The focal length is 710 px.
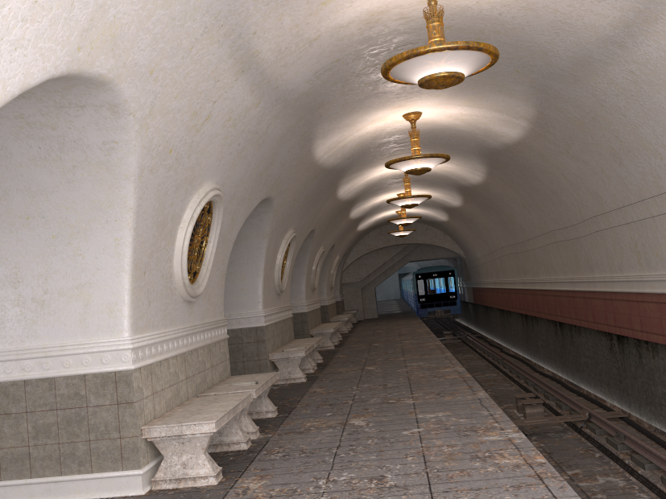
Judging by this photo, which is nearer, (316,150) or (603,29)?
(603,29)

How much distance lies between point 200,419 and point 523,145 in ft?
25.2

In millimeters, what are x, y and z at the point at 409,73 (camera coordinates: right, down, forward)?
(643, -1478, 5982)

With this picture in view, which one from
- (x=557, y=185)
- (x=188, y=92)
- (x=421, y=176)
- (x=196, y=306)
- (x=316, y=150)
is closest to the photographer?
(x=188, y=92)

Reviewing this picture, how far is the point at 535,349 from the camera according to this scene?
61.3 ft

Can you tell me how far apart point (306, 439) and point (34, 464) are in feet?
8.32

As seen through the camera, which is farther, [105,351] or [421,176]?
[421,176]

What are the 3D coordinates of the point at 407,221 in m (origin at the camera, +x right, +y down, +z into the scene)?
(2.13, -0.79, 20.30)

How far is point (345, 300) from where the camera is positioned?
31758 mm

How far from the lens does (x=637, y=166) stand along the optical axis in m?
8.65

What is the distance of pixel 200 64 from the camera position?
538cm

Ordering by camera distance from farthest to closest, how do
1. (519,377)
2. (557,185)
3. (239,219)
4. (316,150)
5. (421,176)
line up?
1. (421,176)
2. (519,377)
3. (557,185)
4. (316,150)
5. (239,219)

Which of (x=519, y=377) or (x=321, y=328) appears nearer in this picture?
(x=519, y=377)

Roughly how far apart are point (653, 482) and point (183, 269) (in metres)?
5.67

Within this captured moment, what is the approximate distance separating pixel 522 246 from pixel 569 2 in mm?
11842

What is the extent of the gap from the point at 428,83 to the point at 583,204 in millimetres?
6337

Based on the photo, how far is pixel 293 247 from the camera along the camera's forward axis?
45.2ft

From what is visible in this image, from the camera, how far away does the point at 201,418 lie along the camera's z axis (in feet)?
19.1

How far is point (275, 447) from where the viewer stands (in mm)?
6860

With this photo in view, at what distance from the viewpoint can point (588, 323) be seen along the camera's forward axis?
12.9 meters

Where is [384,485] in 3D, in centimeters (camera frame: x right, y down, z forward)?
(37, 170, 516)

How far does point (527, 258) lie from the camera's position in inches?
693

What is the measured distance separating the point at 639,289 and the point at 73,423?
7.77 m
